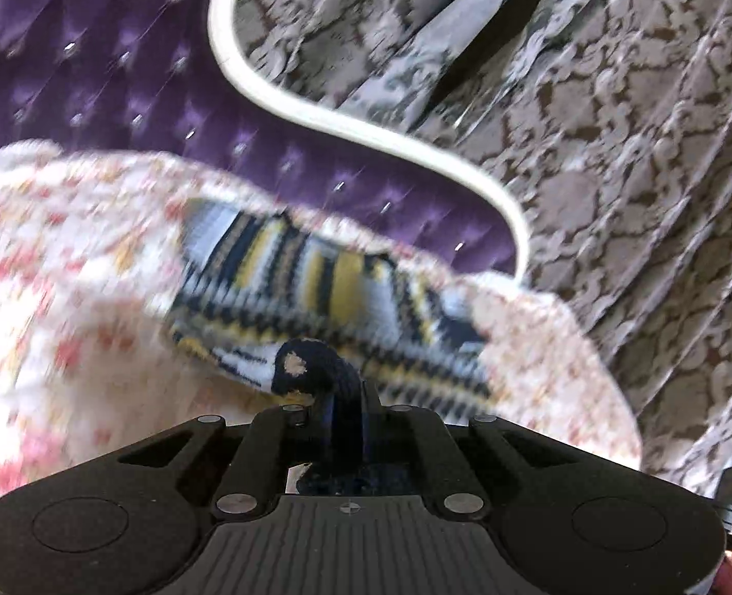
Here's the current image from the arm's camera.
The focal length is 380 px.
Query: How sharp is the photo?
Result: Somewhat blurry
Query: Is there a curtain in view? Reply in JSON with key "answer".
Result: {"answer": "yes"}
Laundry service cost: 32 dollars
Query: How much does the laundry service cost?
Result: The laundry service costs 32 dollars.
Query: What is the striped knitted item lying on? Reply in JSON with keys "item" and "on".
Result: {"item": "striped knitted item", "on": "bed"}
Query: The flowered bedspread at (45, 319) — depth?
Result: It's 19.8 cm away.
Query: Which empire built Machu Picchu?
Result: Machu Picchu was built by the Inca Empire.
